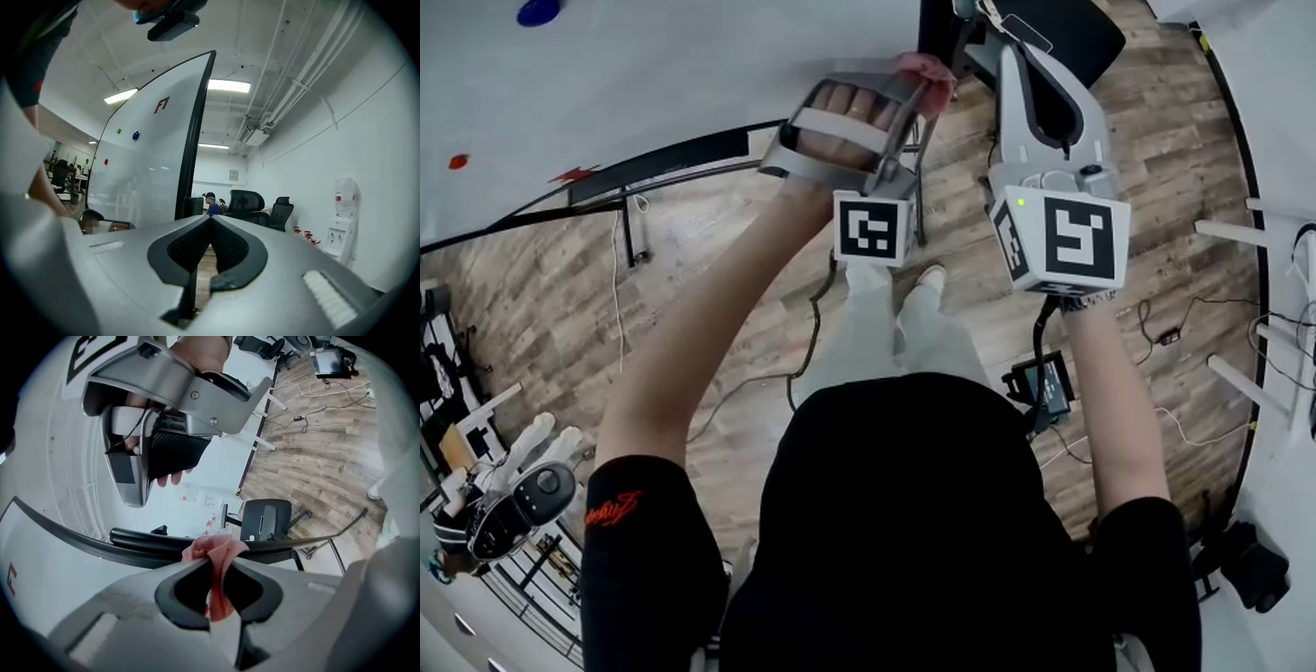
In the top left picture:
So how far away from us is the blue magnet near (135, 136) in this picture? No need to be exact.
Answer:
26 centimetres
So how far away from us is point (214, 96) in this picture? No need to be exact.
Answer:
239 centimetres
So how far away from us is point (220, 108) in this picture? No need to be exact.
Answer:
272 centimetres
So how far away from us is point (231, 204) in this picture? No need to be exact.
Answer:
70 centimetres
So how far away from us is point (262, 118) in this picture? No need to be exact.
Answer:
230 centimetres
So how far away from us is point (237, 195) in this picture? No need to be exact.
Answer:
74 centimetres
